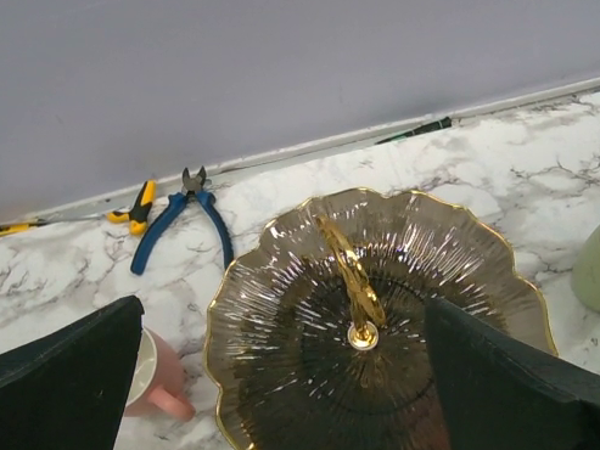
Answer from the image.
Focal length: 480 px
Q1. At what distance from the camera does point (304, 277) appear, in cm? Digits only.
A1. 25.2

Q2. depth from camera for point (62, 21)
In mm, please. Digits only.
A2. 426

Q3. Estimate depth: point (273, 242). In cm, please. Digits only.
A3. 26.2

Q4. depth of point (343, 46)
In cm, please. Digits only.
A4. 50.5

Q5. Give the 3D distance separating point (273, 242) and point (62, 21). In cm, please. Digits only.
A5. 31.7

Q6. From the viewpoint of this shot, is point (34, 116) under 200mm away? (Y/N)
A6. N

